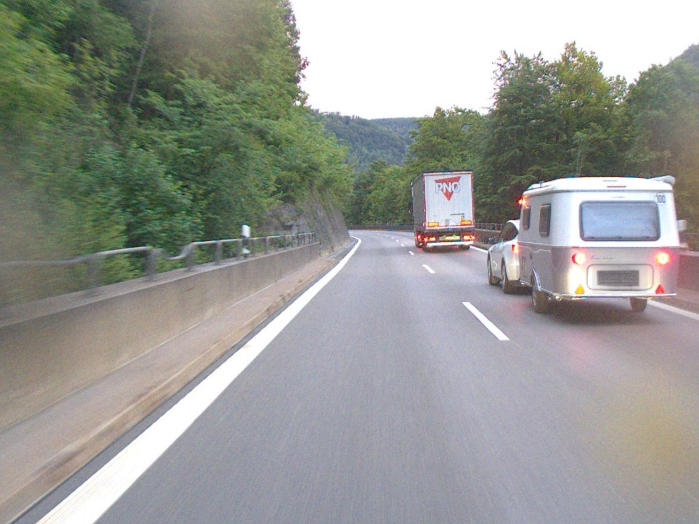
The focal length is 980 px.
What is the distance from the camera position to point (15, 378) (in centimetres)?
709

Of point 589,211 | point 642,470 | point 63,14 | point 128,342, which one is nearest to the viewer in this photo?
point 642,470

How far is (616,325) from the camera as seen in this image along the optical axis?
14791mm

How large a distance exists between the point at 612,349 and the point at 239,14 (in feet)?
124

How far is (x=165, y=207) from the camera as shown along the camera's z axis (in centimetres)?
3118

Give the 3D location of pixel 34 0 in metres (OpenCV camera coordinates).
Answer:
(-10.81, -8.57, 34.04)

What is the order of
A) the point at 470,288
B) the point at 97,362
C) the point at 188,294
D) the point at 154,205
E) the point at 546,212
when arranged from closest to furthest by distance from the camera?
the point at 97,362 < the point at 188,294 < the point at 546,212 < the point at 470,288 < the point at 154,205

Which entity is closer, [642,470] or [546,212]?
[642,470]

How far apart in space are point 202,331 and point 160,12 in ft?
134

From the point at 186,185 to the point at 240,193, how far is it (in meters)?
1.98

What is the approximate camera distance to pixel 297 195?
49.5 m

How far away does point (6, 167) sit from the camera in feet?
95.3

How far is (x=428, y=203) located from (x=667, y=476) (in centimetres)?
4297

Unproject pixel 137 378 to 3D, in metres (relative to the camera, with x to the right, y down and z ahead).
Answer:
(-1.95, 1.02, 9.22)

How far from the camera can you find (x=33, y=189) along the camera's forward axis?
31238 mm

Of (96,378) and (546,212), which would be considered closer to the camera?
(96,378)

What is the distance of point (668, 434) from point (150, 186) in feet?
83.0

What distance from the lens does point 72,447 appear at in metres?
6.35

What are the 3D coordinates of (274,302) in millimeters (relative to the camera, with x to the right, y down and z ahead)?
(-1366, 706, 18155)

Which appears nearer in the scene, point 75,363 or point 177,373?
point 75,363

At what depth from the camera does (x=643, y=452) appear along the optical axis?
6601 millimetres

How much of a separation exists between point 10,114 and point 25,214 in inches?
119

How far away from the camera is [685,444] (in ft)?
22.5
